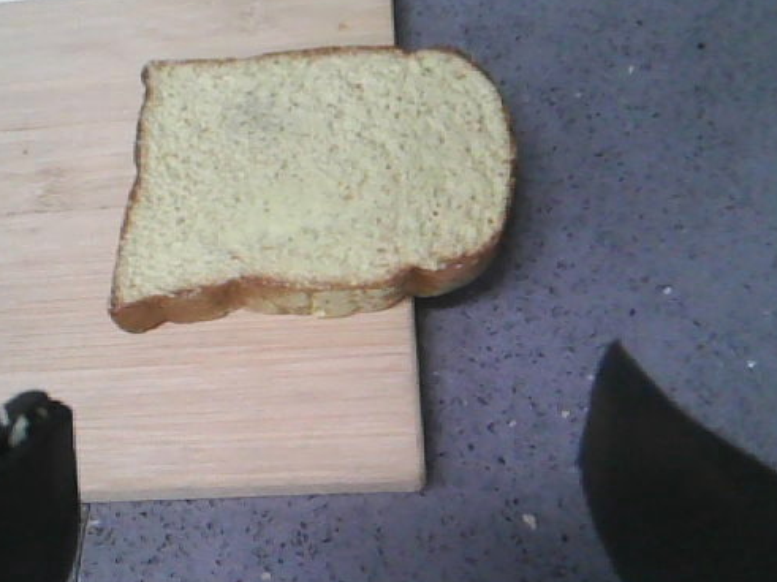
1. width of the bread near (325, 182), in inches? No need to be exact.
5 in
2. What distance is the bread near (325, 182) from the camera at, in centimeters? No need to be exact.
28 cm
